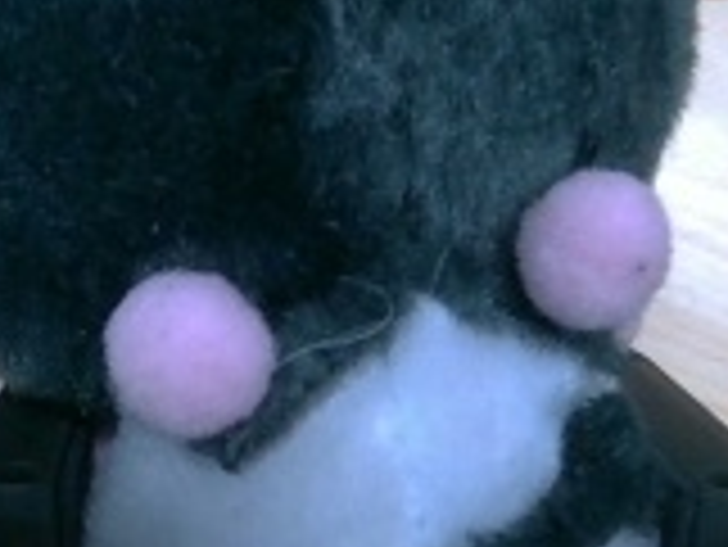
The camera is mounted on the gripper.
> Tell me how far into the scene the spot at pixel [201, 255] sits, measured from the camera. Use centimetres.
7.3 centimetres.
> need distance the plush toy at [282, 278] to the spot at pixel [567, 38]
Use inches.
1.1 inches.
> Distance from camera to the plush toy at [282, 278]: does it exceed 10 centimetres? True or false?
False.
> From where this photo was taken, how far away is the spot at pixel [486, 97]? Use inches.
2.9 inches.
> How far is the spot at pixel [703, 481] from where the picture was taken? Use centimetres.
7.9 centimetres.
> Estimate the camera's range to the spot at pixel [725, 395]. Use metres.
0.266 metres.
